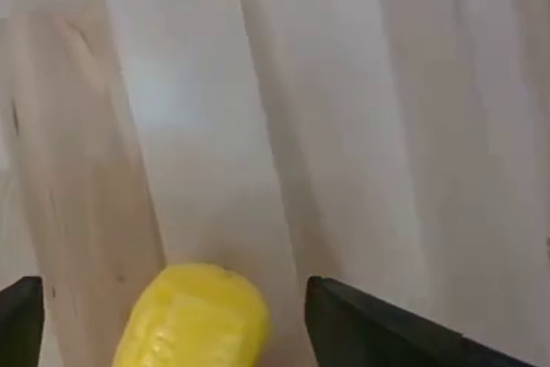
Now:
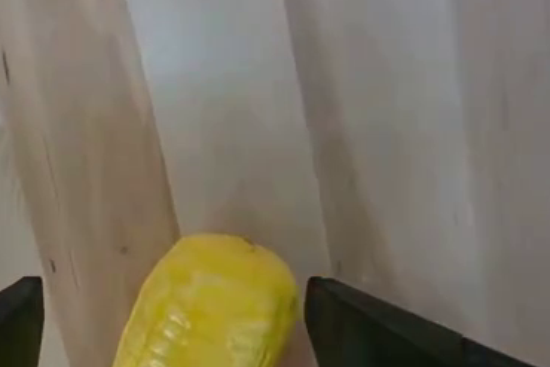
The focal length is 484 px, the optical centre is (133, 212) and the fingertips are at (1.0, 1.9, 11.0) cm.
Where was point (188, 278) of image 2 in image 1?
[173, 300]
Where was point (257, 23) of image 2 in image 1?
[233, 85]
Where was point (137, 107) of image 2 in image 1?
[129, 156]
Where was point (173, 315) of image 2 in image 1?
[160, 332]
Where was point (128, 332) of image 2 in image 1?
[121, 349]
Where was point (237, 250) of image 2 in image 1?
[215, 276]
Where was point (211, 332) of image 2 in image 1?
[193, 346]
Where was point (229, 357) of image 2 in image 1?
out of view
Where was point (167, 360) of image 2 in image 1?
out of view
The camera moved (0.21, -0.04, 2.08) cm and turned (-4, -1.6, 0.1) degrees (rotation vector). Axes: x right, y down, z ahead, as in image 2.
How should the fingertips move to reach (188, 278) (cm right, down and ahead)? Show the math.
Same point in image 1: (173, 300)
Lens distortion: small
Without the rotation = (173, 300) rotated by (4, 1.6, -0.1) degrees = (186, 266)
Parallax in y = 266 - 278 = -12 px
Pixels from centre = 266 - 212 = 54 px
Depth = (focal length · move down - pixels from centre · move ahead) / parallax = (484 · (-0.04) - 54 · 2.08) / (-12) = (-19.36 - 112.32) / (-12) = -131.68 / (-12) = 11.0 cm
Right of the camera = (x - centre x) · depth / focal length = (188 - 133) · 11.0 / 484 = 1.2 cm
Down from the camera = (y - centre y) · depth / focal length = (278 - 212) · 11.0 / 484 = 1.5 cm
From the fingertips = (right, down, depth) - fingertips = (1.2, 1.5, 11.0) - (1.0, 1.9, 11.0) = (0.2, -0.4, 0.0) cm
Would the fingertips close on that exact spot? yes
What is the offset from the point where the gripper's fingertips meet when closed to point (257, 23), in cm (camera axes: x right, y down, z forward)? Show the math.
Same point in image 1: (233, 85)
Lens distortion: small
Without the rotation = (233, 85) rotated by (4, 1.6, -0.1) degrees = (249, 47)
Parallax in y = 47 - 23 = 24 px
Pixels from centre = 47 - 212 = -165 px
Depth = (focal length · move down - pixels from centre · move ahead) / parallax = (484 · (-0.04) - (-165) · 2.08) / 24 = (-19.36 - (-343.2)) / 24 = 323.84 / 24 = 13.5 cm
Right of the camera = (x - centre x) · depth / focal length = (257 - 133) · 13.5 / 484 = 3.5 cm
Down from the camera = (y - centre y) · depth / focal length = (23 - 212) · 13.5 / 484 = -5.3 cm
From the fingertips = (right, down, depth) - fingertips = (3.5, -5.3, 13.5) - (1.0, 1.9, 11.0) = (2.5, -7.2, 2.5) cm
Would the fingertips close on that exact spot? no
